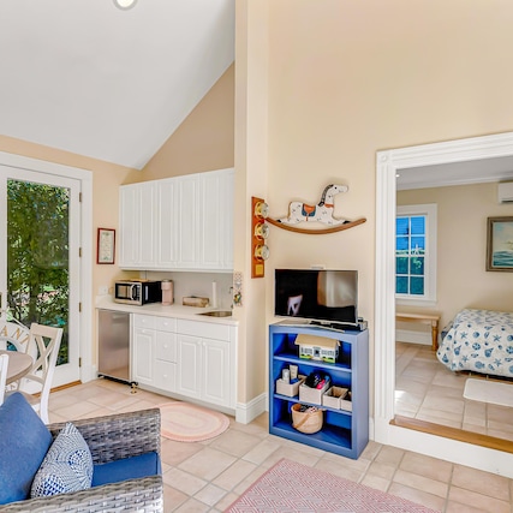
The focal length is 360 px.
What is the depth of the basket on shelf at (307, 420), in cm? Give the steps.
Opposite edges: (291, 418), (323, 418)
Actual size ~ 25.3 cm
Size in pixels = 323 - 291 = 32 px
Depth = focal length * actual size / size in pixels = 360 * 25.3 / 32 = 284.6 cm
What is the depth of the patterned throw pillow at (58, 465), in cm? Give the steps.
Opposite edges: (71, 422), (32, 498)
Actual size ~ 33.0 cm
Size in pixels = sqrt((71 - 32)**2 + (498 - 422)**2) = 85 px
Depth = focal length * actual size / size in pixels = 360 * 33.0 / 85 = 139.8 cm
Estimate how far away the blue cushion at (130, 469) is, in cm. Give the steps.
Opposite edges: (92, 475), (160, 462)
Actual size ~ 31.2 cm
Size in pixels = sqrt((160 - 92)**2 + (475 - 462)**2) = 69 px
Depth = focal length * actual size / size in pixels = 360 * 31.2 / 69 = 162.8 cm
